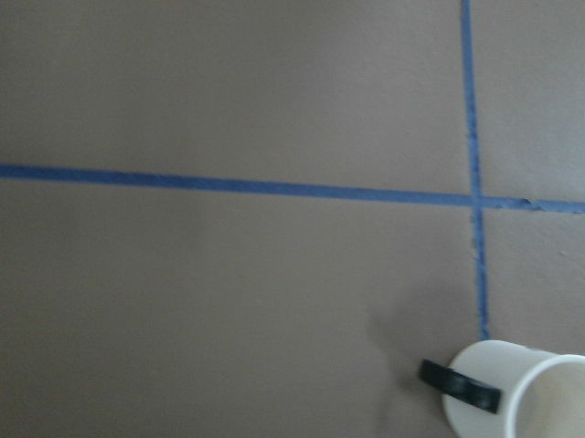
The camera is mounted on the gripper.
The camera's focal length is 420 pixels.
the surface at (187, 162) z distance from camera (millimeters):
338
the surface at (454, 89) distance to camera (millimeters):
369
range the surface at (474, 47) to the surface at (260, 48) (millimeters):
191
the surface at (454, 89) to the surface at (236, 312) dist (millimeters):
265
